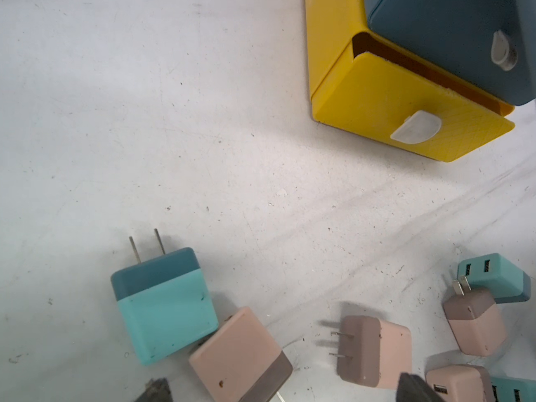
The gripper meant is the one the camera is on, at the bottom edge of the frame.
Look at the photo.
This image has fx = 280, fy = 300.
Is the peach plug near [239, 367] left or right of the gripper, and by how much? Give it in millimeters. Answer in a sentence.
The lateral shift required before the jaws line up with the peach plug near [239, 367] is 20 millimeters to the left.

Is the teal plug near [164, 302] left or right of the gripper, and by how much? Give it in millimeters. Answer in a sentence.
The lateral shift required before the jaws line up with the teal plug near [164, 302] is 55 millimeters to the left.

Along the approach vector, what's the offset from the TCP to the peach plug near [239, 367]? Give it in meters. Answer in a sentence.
Measured along the approach axis, the fingertips are short of the peach plug near [239, 367] by 0.037 meters.

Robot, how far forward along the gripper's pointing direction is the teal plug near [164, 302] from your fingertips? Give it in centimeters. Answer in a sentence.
Counting only the direction the gripper points, the teal plug near [164, 302] is ahead of the jaw tips by 4.3 centimeters.

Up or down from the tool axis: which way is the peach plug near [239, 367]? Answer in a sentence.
For pointing at the peach plug near [239, 367], the required vertical shift in the gripper's frame is down.

